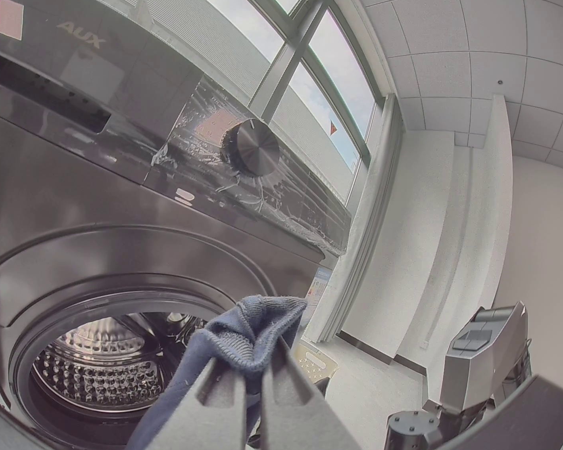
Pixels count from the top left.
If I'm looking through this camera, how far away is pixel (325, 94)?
145 centimeters
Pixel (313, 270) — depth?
35 centimeters
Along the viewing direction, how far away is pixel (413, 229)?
216 centimeters
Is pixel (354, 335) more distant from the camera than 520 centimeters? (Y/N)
N
